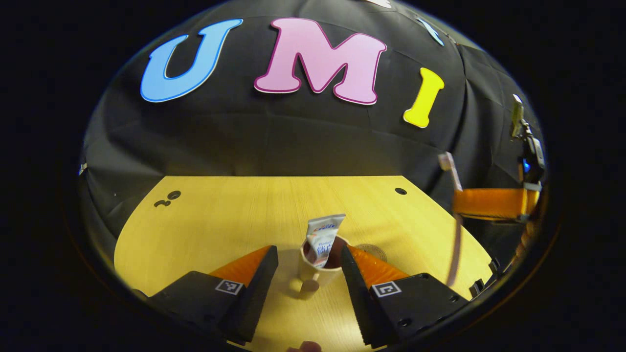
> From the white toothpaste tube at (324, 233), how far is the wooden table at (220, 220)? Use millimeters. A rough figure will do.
269 mm
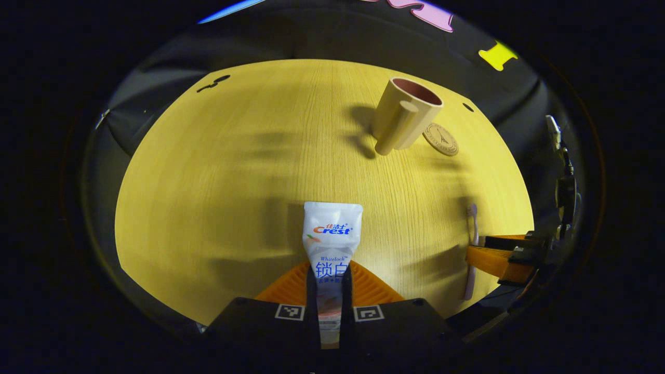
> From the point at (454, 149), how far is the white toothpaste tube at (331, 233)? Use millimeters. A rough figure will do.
285 mm
